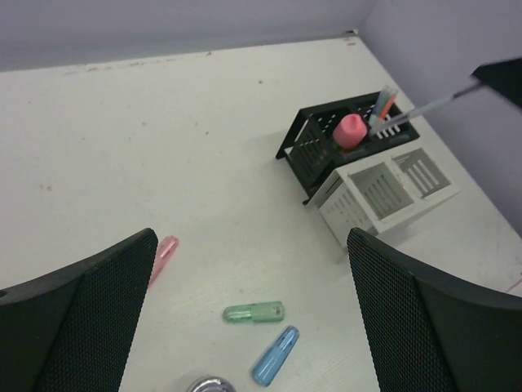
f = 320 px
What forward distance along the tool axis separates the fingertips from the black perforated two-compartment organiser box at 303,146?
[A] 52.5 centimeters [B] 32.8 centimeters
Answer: B
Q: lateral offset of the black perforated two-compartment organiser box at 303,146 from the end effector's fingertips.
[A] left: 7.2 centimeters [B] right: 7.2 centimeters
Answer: B
